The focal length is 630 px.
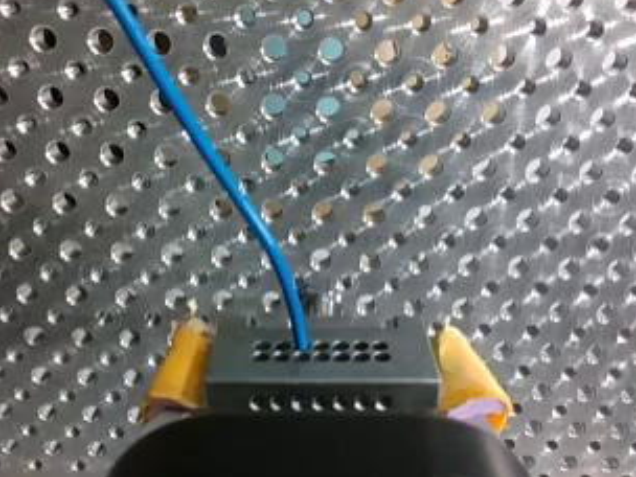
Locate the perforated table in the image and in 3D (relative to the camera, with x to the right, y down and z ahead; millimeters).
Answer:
(555, 197), at (92, -16, 247)

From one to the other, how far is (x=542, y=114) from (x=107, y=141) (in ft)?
0.528

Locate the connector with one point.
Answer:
[325,383]

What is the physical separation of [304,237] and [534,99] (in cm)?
10.0

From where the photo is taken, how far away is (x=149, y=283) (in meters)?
0.259

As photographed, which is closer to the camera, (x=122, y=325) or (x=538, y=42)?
(x=538, y=42)

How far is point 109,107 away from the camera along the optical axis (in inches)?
9.20

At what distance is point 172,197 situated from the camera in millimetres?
245

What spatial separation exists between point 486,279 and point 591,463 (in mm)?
114

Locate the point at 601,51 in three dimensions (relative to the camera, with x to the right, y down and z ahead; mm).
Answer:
(99, -66, 225)

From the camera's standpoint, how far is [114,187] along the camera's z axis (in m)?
0.242

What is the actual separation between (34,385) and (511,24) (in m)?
0.244

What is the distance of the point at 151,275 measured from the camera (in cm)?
25.7

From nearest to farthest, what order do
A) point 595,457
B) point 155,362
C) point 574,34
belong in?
point 574,34, point 155,362, point 595,457

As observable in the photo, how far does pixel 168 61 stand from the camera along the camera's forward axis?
8.85 inches

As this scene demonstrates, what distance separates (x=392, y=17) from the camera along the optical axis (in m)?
0.220

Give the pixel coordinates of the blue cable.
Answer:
[214,162]

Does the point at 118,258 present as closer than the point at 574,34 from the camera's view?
No

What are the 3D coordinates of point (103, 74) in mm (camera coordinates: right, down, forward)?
(-76, -59, 226)

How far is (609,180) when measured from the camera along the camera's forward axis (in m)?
0.244
